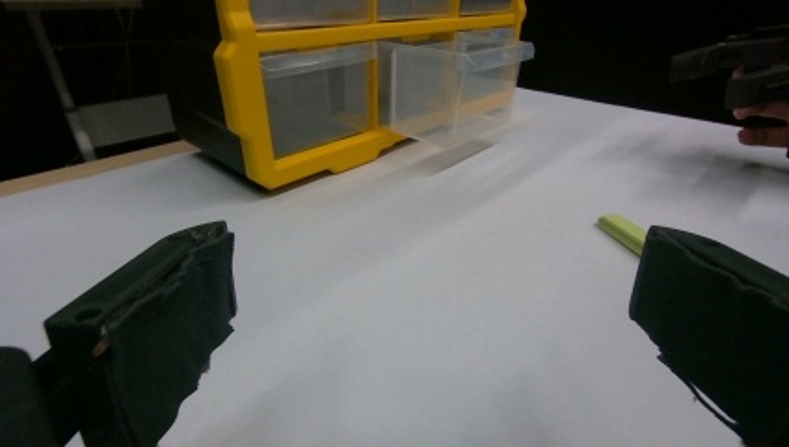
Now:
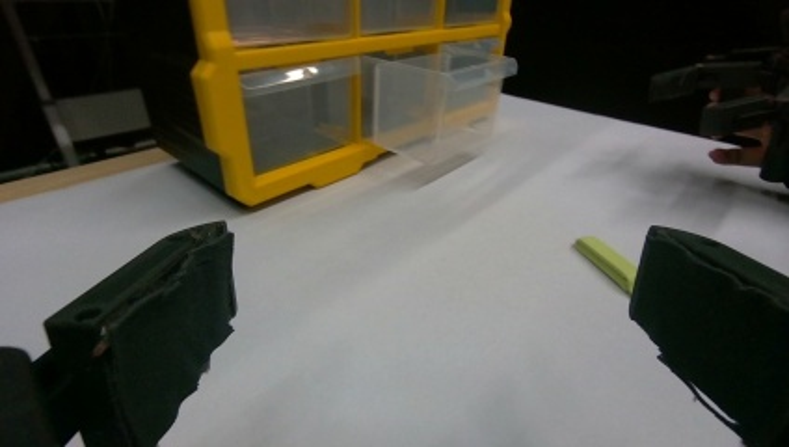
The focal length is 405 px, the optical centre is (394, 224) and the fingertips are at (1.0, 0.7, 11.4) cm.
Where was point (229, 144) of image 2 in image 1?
[250, 126]
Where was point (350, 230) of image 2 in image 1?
[369, 211]
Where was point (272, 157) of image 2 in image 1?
[291, 143]
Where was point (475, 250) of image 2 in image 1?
[494, 230]
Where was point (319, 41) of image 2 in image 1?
[337, 26]
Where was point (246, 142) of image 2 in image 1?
[266, 124]
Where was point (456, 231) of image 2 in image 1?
[475, 213]
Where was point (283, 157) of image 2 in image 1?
[302, 143]
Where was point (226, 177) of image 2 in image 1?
[246, 160]
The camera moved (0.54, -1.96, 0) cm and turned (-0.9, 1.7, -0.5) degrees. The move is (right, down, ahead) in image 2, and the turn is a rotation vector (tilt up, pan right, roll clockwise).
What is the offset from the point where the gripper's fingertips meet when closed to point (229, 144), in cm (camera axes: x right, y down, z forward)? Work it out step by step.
In image 1: (250, 126)
Lens distortion: small
With the camera's turn undone = (250, 126) rotated by (0.9, -1.7, 0.5) degrees = (237, 117)
Shift in y = 117 − 144 = -27 px
Pixels from centre = 117 − 224 = -107 px
Depth = (focal length × move down − pixels from centre × move ahead) / shift = (405 × (-1.96) − (-107) × 0) / (-27) = (-793.8 − 0) / (-27) = -793.8 / (-27) = 29.4 cm
Right of the camera = (x − centre x) × depth / focal length = (229 − 394) × 29.4 / 405 = -12.0 cm
Down from the camera = (y − centre y) × depth / focal length = (144 − 224) × 29.4 / 405 = -5.8 cm
Offset = (right, down, depth) − fingertips = (-12.0, -5.8, 29.4) − (1.0, 0.7, 11.4) = (-13.0, -6.5, 18.0) cm
Between the fingers? no
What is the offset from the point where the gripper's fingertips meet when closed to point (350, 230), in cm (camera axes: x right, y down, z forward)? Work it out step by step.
In image 1: (369, 211)
Lens distortion: small
With the camera's turn undone = (369, 211) rotated by (0.9, -1.7, 0.5) degrees = (357, 204)
Shift in y = 204 − 230 = -26 px
Pixels from centre = 204 − 224 = -20 px
Depth = (focal length × move down − pixels from centre × move ahead) / shift = (405 × (-1.96) − (-20) × 0) / (-26) = (-793.8 − 0) / (-26) = -793.8 / (-26) = 30.5 cm
Right of the camera = (x − centre x) × depth / focal length = (350 − 394) × 30.5 / 405 = -3.3 cm
Down from the camera = (y − centre y) × depth / focal length = (230 − 224) × 30.5 / 405 = 0.5 cm
Offset = (right, down, depth) − fingertips = (-3.3, 0.5, 30.5) − (1.0, 0.7, 11.4) = (-4.3, -0.2, 19.1) cm
Between the fingers? no
